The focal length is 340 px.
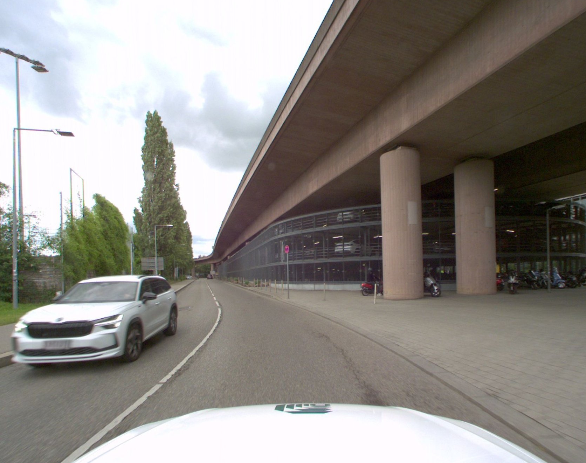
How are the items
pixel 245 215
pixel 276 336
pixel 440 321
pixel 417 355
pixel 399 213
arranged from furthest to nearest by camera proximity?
pixel 245 215 > pixel 399 213 > pixel 440 321 > pixel 276 336 > pixel 417 355

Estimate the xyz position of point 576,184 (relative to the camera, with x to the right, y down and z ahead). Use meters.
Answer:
(21.47, -3.41, 26.03)

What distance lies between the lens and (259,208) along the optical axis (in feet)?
149

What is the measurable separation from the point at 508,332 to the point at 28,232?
69.2 ft

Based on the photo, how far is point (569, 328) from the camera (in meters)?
6.93

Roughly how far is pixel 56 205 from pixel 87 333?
50.9 feet

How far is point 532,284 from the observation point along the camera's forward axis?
845 inches

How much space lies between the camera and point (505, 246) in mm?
24439

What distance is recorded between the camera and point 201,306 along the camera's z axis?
16899mm

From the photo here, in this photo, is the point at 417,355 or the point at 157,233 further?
the point at 157,233

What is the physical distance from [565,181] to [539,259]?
241 inches

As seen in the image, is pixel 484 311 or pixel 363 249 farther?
pixel 363 249

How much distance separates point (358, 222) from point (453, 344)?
20.6 metres

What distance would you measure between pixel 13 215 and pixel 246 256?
39.7 m

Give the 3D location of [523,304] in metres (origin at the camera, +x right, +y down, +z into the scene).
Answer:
(8.29, 2.60, 11.85)

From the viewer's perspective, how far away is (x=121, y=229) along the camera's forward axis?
1242 inches

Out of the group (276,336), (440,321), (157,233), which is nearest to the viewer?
(276,336)

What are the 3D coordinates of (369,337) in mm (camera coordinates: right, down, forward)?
(1706, 2342, 7309)

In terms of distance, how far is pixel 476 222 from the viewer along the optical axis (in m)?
18.2

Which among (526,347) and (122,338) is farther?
(122,338)

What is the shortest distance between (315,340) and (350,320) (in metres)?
2.91

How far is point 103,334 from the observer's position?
6099mm

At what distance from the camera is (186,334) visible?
349 inches
